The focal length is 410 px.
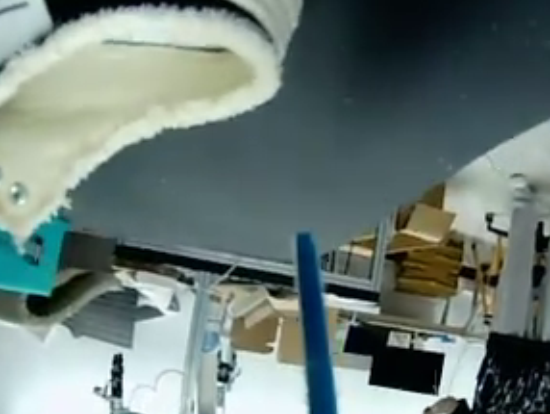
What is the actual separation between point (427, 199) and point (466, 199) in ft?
1.09

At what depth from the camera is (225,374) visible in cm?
224.7

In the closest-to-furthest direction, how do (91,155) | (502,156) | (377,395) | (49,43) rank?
(49,43), (91,155), (502,156), (377,395)

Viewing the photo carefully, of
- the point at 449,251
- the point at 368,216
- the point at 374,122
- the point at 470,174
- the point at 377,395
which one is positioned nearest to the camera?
the point at 374,122

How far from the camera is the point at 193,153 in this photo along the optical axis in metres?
0.33

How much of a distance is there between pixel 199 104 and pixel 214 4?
52 mm

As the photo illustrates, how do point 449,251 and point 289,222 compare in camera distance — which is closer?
point 289,222

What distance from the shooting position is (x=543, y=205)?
1737 millimetres

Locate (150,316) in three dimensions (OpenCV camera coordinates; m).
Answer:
(-1.022, 0.846, 3.083)

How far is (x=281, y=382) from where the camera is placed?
10.044 feet

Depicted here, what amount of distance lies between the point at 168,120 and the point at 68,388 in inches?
145.84

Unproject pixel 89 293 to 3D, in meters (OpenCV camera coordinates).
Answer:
(-1.033, 0.426, 2.026)

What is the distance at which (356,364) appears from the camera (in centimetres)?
313.8

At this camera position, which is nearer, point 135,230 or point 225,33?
point 225,33

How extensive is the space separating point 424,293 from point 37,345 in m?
3.41

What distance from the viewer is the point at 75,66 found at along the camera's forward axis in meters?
0.17

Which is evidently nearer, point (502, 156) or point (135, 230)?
point (135, 230)

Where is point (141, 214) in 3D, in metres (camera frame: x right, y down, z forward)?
(-0.204, 0.006, 0.594)

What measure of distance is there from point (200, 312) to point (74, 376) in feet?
8.15

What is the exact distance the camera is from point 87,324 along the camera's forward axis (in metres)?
2.92

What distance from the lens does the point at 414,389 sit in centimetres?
279.3

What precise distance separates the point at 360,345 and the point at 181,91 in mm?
3144

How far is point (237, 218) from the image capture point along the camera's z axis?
517 millimetres
